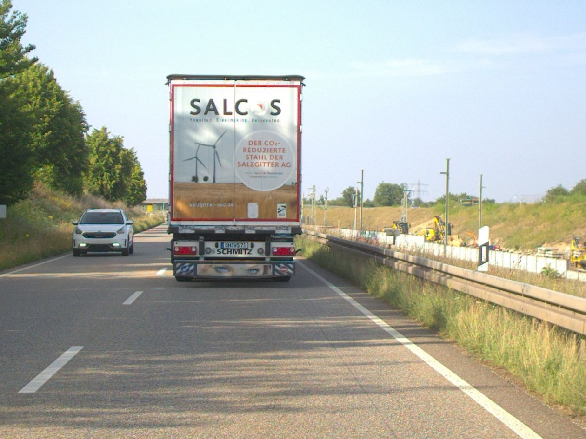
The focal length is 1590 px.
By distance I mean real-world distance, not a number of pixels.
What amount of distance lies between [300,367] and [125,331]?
4.53 metres

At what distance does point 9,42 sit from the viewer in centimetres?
5881

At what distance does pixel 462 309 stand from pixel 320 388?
5.69 metres

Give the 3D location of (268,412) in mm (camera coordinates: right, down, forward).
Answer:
(-187, 1463, 12114)

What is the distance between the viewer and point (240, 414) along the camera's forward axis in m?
11.9

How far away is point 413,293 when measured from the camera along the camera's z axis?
23.8 m

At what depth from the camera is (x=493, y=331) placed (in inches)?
678

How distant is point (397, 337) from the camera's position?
1923cm

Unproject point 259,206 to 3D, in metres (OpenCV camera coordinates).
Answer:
(-0.61, -0.24, 29.57)

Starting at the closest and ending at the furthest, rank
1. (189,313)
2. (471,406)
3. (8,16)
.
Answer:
1. (471,406)
2. (189,313)
3. (8,16)

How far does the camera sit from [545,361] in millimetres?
13795

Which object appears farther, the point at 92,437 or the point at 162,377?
the point at 162,377

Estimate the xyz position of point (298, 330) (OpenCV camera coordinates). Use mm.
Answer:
(71, 1395, 20030)

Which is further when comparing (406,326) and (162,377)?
(406,326)

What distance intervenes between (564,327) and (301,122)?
15.1 metres

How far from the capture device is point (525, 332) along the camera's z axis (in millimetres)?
16223

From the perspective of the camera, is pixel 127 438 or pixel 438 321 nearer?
pixel 127 438

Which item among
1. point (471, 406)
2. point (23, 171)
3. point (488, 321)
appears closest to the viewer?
point (471, 406)

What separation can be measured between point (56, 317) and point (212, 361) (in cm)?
679

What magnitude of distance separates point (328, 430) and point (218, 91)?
18.8 meters

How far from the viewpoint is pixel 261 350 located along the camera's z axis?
679 inches

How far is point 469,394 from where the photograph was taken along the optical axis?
526 inches

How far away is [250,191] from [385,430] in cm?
1839
